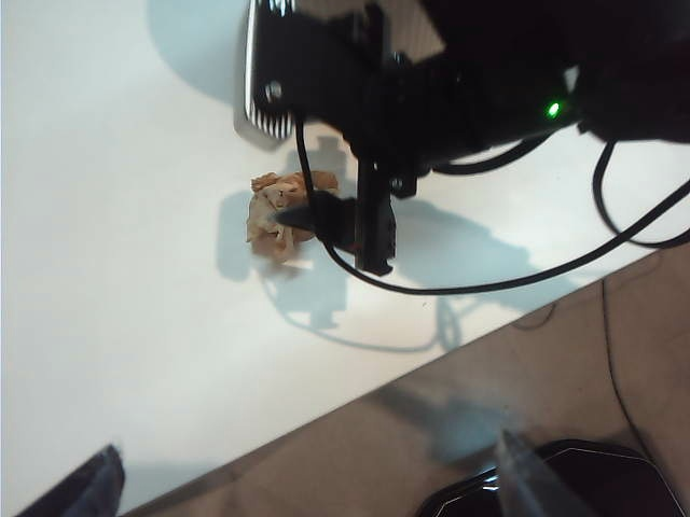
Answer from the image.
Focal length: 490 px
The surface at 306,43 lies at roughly 0.23 m from the camera.
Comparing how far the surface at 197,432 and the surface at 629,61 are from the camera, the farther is the surface at 197,432.
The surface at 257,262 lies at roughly 0.44 m from the camera.
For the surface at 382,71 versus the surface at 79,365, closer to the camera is the surface at 382,71.
